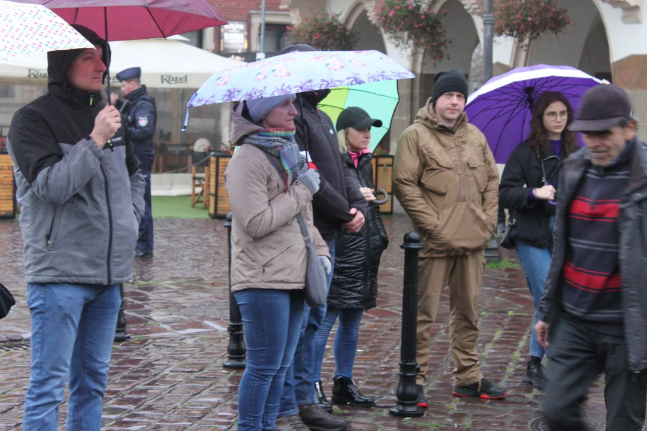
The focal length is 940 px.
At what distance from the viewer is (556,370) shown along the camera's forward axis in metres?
4.02

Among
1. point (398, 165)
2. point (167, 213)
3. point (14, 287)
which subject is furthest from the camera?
point (167, 213)

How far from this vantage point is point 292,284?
174 inches

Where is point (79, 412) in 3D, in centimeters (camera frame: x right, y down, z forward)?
(-107, 87, 415)

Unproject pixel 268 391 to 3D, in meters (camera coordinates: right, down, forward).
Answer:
(-0.27, 0.85, 4.56)

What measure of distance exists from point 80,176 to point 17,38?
610mm

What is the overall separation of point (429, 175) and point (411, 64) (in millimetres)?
12947

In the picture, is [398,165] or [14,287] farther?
[14,287]

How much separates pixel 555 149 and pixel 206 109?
56.9 feet

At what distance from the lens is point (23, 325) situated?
7711mm

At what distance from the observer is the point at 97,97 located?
13.5 feet

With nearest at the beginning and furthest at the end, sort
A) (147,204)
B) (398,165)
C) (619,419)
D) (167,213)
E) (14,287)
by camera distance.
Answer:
1. (619,419)
2. (398,165)
3. (14,287)
4. (147,204)
5. (167,213)

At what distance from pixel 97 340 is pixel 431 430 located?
6.67ft

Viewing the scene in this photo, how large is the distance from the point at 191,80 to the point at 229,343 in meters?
12.7

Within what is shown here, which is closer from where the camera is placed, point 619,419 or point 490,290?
point 619,419

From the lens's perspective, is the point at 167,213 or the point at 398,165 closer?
the point at 398,165

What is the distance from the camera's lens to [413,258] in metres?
5.46

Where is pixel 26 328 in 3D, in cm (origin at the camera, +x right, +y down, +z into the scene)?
(-239, 91, 760)

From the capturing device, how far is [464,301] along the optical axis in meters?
5.85

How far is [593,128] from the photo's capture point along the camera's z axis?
3.87m

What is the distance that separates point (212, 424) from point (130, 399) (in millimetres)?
716

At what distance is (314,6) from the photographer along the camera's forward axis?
802 inches

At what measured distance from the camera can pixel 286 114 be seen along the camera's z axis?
4.56 metres
